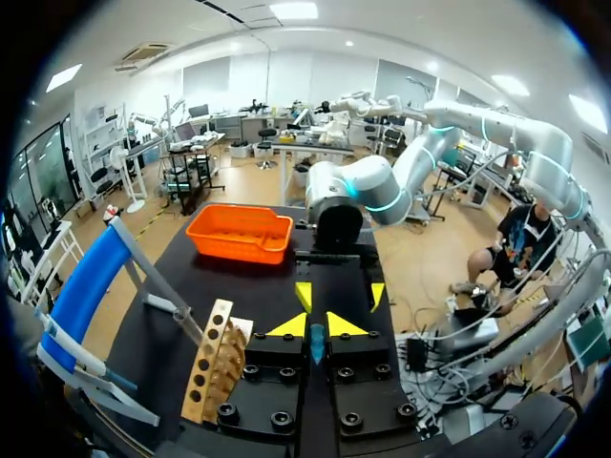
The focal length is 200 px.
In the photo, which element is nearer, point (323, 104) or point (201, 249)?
point (201, 249)

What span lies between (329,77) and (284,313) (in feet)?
16.899

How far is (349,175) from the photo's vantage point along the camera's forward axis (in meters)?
0.430

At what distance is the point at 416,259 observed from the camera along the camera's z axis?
175.0 centimetres

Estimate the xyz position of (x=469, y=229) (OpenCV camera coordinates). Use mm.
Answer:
(2197, -137, 2302)

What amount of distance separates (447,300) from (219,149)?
4.840m

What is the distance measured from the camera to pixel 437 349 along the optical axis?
34.57 inches

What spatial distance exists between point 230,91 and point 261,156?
107.04 inches

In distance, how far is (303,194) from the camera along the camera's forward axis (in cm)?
238.0

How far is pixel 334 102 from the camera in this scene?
142.3cm

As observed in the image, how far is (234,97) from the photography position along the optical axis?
4.031 meters

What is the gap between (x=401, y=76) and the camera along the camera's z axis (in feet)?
11.385

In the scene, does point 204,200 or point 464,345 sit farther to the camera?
point 204,200

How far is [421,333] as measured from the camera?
1.062 meters

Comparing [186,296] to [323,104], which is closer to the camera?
[186,296]

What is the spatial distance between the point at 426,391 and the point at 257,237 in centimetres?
116.0

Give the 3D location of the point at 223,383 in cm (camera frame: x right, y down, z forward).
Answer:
(-16.2, 25.5, 26.4)
